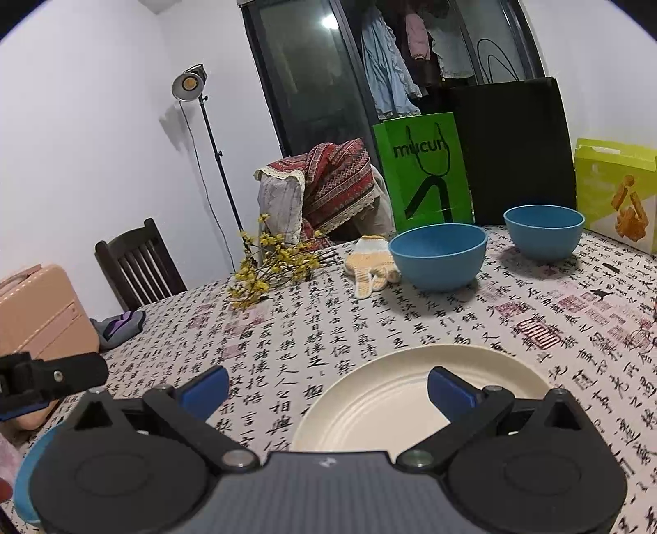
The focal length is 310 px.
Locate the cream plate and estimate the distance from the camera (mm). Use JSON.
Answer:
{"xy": [411, 394], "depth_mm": 254}

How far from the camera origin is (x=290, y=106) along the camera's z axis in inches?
70.15

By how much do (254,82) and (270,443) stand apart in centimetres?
208.3

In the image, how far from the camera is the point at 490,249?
1.699 feet

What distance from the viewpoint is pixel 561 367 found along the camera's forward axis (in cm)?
23.2

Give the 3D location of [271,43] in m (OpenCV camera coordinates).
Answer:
(-0.401, -1.761, 1.556)

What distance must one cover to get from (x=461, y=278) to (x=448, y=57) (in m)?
3.03

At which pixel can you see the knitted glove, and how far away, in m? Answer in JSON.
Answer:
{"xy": [372, 263], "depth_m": 0.546}

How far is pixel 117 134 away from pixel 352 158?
1056mm

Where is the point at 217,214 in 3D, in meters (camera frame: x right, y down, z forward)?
(-0.686, -0.506, 1.742)

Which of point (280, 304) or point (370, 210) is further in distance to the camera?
point (370, 210)

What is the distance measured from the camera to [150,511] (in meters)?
0.04

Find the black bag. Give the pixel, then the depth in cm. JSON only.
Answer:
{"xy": [513, 144], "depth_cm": 50.5}

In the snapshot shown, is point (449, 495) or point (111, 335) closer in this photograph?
point (449, 495)

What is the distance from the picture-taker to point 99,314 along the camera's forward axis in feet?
2.50

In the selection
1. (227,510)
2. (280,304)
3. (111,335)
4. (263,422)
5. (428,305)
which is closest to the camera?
(227,510)

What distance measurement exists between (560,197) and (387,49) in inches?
96.10

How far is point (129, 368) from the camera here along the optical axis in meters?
0.47

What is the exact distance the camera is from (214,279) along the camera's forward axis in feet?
5.97

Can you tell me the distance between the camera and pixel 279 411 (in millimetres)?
301
